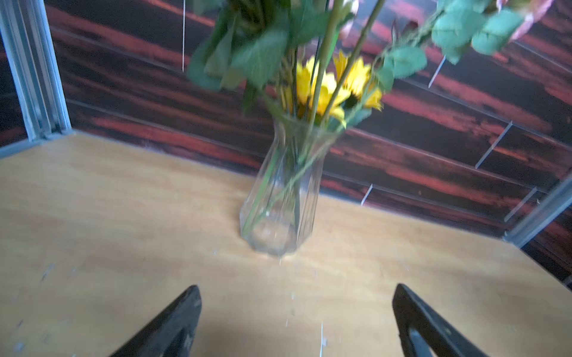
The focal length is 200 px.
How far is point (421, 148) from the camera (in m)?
0.456
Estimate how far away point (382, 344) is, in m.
0.230
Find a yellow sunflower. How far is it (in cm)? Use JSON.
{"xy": [358, 77], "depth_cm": 21.6}
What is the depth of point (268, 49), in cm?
13.3
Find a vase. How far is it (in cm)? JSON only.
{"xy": [290, 175], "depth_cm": 23.4}
